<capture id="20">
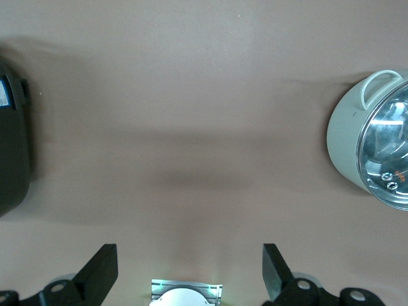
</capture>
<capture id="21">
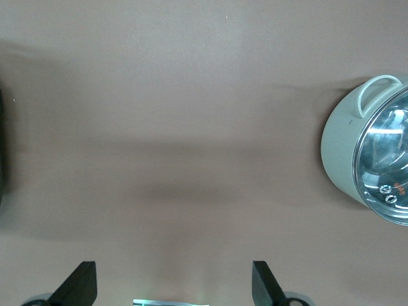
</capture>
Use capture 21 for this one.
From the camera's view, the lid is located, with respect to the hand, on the right.
